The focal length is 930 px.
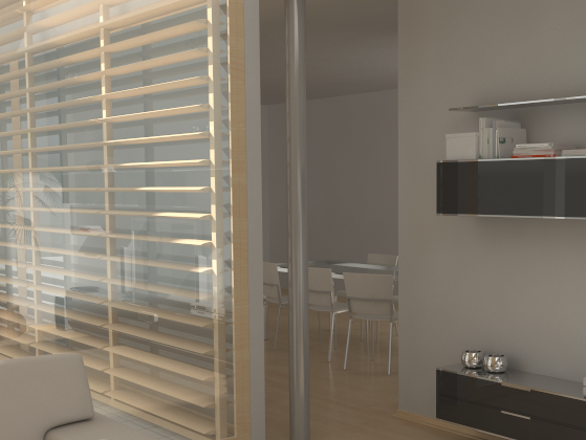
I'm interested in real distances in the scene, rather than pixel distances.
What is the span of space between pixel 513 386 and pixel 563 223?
916mm

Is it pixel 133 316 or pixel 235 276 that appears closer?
pixel 133 316

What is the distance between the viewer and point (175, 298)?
5025mm

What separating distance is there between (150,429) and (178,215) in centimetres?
115

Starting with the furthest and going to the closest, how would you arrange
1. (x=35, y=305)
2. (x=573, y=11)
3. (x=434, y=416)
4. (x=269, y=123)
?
(x=269, y=123), (x=434, y=416), (x=573, y=11), (x=35, y=305)

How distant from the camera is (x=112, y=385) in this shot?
4817 millimetres

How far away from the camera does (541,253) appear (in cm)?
509

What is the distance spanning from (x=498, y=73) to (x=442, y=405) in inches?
76.3

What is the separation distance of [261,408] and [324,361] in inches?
105

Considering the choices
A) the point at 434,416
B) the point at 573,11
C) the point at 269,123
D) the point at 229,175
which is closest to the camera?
the point at 573,11

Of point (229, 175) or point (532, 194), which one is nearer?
point (532, 194)

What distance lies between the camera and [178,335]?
5.04 metres

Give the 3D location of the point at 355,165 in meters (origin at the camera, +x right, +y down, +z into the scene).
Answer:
(0.83, -0.72, 12.26)

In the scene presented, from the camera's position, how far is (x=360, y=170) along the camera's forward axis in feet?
40.0

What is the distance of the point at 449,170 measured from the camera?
17.2 feet

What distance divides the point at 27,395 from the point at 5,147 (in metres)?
1.35

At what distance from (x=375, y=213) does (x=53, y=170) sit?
7.68 m

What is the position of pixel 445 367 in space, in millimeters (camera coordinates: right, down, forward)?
(888, 860, 5363)

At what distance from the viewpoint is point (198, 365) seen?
201 inches

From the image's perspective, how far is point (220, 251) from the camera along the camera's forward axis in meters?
5.18

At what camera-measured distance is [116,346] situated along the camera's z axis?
4.83 m

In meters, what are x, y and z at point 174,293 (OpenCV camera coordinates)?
(-0.64, 0.40, 5.02)

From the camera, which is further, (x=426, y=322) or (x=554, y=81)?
(x=426, y=322)
